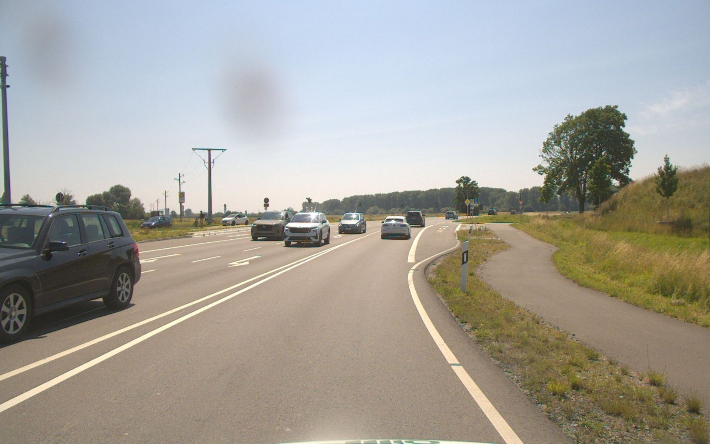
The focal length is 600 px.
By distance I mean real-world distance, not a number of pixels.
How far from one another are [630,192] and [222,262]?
160ft

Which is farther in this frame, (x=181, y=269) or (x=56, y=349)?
(x=181, y=269)

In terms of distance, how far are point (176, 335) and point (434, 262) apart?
14.1m

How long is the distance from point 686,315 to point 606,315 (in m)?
1.47

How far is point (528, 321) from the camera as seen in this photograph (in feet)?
31.2

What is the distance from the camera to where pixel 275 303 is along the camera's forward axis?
1082 cm

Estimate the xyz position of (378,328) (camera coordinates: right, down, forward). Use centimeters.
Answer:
(25, 147, 840)

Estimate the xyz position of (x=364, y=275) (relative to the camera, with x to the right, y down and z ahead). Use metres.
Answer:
(0.09, 1.46, 16.08)

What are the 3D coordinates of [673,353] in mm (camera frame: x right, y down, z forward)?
(4062, 1678, 7761)

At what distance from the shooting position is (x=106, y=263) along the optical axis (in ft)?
31.6

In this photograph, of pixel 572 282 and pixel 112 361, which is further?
pixel 572 282

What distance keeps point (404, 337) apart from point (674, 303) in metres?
7.05

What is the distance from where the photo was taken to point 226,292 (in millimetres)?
12209

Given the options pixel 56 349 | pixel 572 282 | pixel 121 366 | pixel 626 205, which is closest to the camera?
pixel 121 366

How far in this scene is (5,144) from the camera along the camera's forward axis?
34606 mm

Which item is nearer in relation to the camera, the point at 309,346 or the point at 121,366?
the point at 121,366

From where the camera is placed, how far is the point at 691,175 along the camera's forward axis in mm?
53427

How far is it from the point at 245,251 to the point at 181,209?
1937cm

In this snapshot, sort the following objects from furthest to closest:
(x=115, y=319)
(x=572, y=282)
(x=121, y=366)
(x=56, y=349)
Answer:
(x=572, y=282), (x=115, y=319), (x=56, y=349), (x=121, y=366)

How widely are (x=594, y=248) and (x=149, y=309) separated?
19872mm

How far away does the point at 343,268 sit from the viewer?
1828cm

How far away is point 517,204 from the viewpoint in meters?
71.8

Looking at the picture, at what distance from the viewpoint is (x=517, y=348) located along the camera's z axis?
7.45 m
